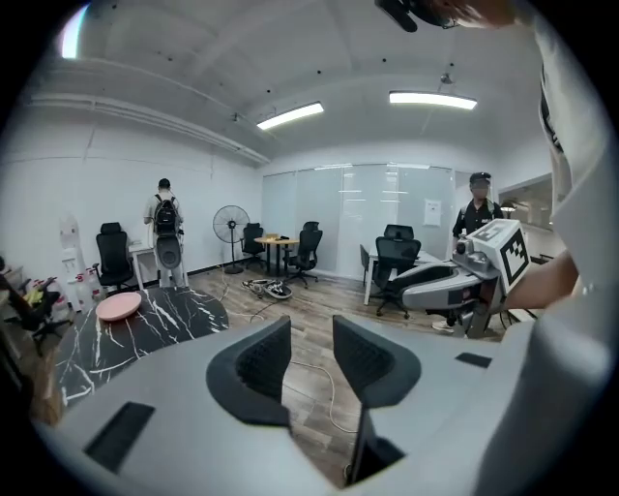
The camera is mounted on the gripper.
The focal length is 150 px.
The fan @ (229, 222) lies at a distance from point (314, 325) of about 8 ft.
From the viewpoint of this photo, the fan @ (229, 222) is 9 ft away.
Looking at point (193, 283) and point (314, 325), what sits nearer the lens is point (314, 325).
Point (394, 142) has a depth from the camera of 7 ft.
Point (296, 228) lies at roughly 11 ft from the camera.
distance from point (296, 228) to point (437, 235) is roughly 9 ft
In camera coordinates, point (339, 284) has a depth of 9 ft.
